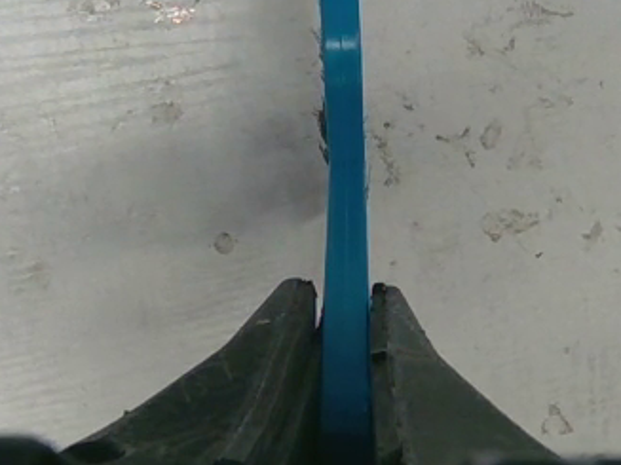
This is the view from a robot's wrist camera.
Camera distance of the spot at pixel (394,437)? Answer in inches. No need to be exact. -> 3
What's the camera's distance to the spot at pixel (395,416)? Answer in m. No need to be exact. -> 0.09
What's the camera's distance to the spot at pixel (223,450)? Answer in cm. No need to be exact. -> 8
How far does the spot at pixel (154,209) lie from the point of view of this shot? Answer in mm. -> 269
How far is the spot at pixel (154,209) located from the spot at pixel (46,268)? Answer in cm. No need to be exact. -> 4
